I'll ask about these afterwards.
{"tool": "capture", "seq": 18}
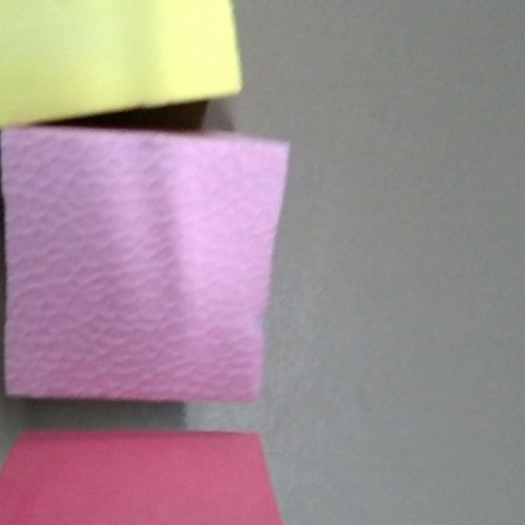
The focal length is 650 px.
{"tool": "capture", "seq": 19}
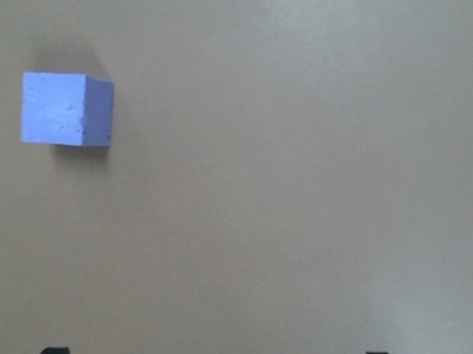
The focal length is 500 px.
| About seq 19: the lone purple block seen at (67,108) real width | 8.1 cm |
